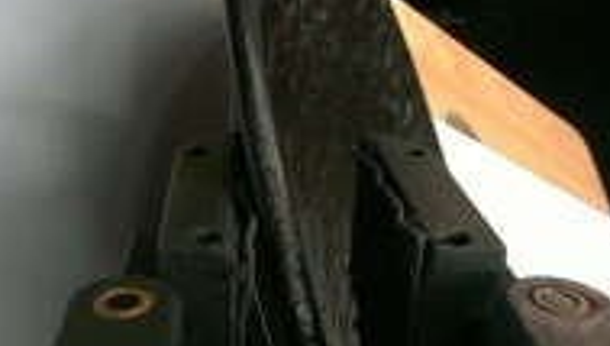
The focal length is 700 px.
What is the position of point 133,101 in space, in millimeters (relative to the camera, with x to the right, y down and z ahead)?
(-42, -18, 170)

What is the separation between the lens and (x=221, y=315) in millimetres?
76

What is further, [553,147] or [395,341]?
[553,147]

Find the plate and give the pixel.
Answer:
(311, 108)

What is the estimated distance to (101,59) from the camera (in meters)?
0.166

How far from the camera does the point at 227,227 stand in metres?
0.082

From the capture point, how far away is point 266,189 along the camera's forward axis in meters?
0.087

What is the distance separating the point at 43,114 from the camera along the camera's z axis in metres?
0.146

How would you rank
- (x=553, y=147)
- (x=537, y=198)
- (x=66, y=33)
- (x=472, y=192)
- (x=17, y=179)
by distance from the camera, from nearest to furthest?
(x=17, y=179) < (x=66, y=33) < (x=472, y=192) < (x=537, y=198) < (x=553, y=147)

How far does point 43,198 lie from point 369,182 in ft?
0.249

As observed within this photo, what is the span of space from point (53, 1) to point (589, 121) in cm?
134.2

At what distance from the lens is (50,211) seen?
0.139 meters

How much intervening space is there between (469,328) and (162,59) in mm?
129

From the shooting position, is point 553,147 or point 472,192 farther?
point 553,147

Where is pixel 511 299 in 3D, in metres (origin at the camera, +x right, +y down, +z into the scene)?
(0.021, 0.013, 0.074)

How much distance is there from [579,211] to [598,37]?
100.3 cm

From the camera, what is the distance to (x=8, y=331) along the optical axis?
4.82 inches

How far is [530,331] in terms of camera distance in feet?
0.226
